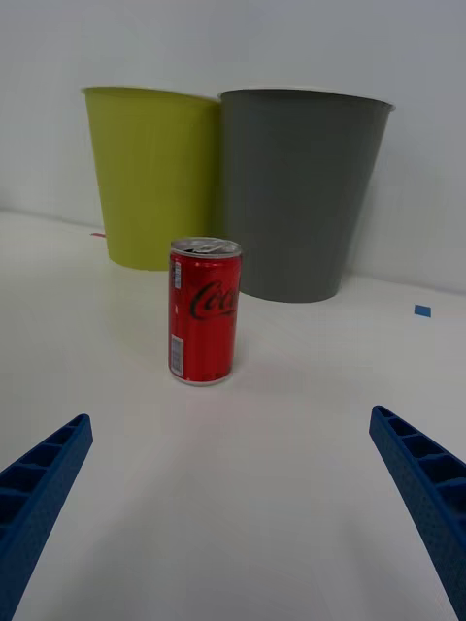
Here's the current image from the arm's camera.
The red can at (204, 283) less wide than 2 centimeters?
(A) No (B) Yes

A

